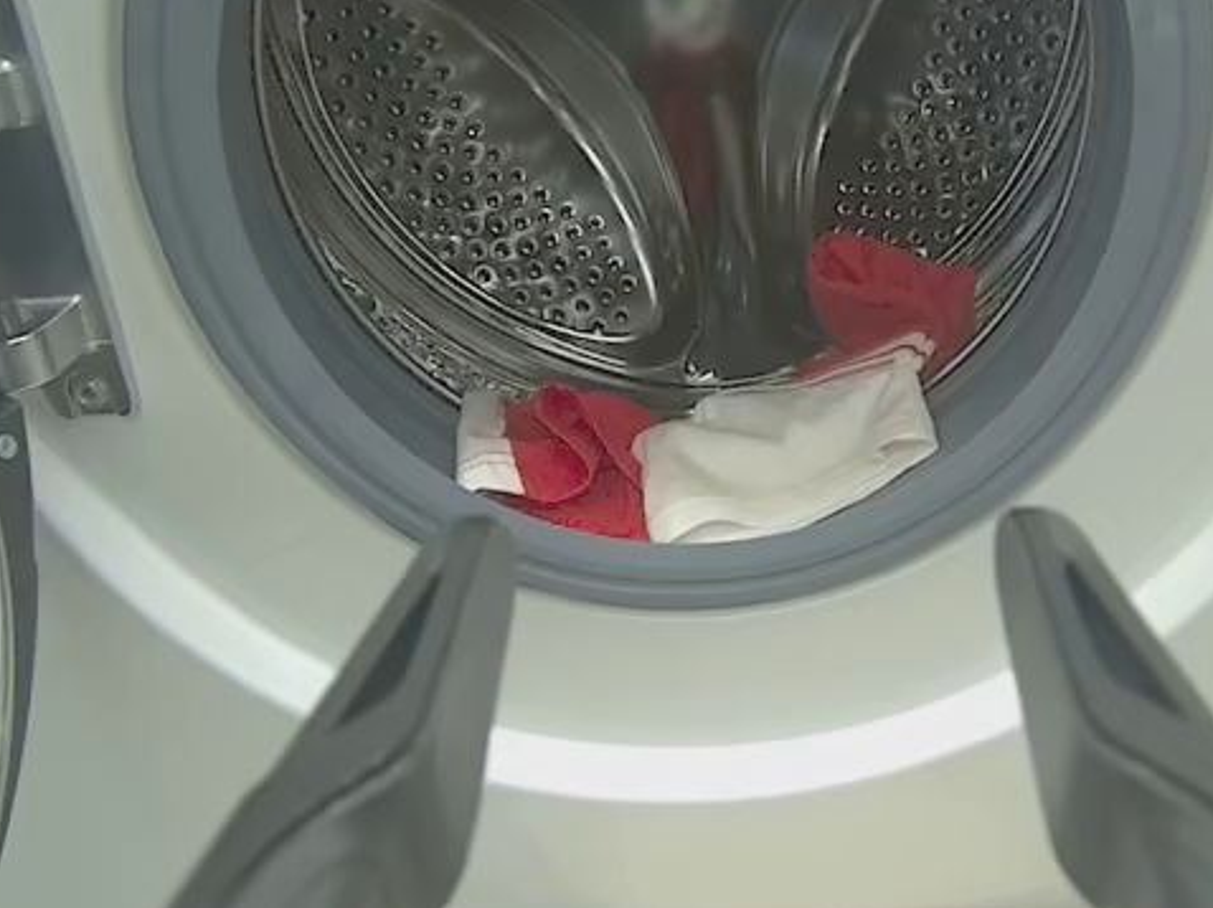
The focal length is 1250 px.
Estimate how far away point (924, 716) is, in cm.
49.0
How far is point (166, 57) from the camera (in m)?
0.370
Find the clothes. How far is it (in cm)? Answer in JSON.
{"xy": [734, 442], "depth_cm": 46.7}
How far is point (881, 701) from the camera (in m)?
0.485
